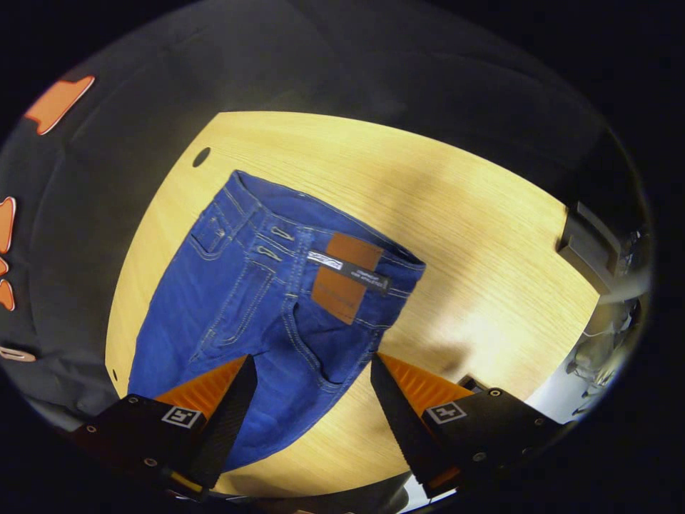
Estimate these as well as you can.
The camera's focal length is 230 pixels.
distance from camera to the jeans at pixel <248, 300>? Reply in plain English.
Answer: It's 20.2 centimeters away.
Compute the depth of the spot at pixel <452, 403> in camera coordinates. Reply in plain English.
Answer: Close to 7.1 centimeters.
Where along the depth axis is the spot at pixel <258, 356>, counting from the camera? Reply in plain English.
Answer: 18.3 centimeters or so.
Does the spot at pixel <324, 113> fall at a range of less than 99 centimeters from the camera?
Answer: Yes
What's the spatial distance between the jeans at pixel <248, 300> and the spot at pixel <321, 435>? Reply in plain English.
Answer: Estimated: 17.1 centimeters.
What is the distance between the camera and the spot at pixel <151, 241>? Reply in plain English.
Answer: 35.9 centimeters, roughly.
